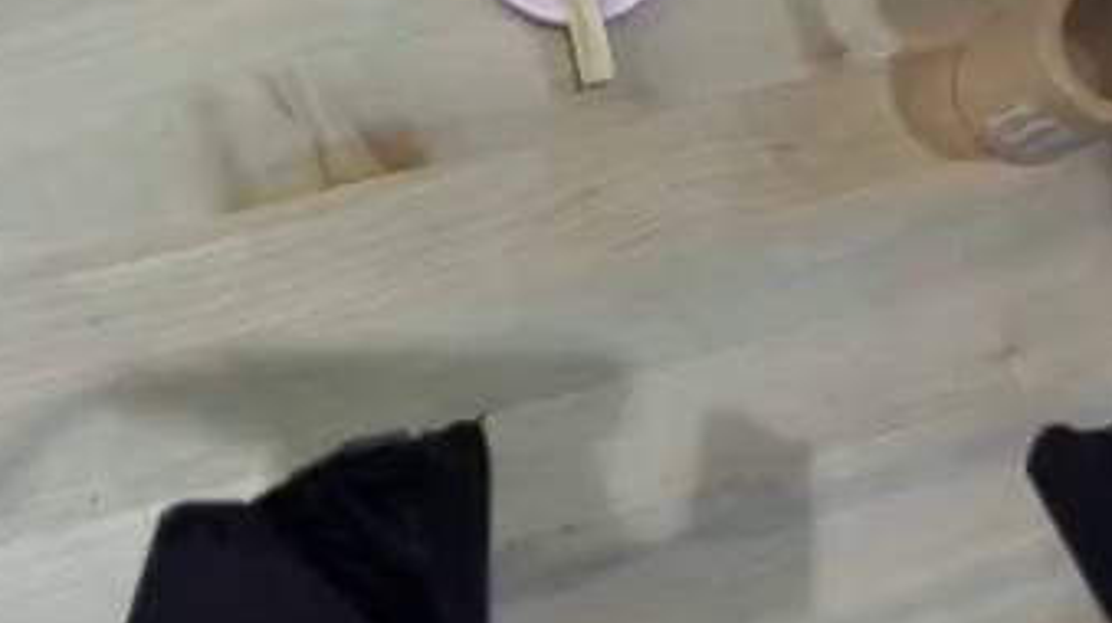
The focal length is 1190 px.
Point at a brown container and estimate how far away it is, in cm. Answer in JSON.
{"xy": [1067, 73], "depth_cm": 39.8}
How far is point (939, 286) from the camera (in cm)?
45.1
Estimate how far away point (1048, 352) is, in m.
0.46
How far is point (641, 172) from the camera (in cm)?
43.7
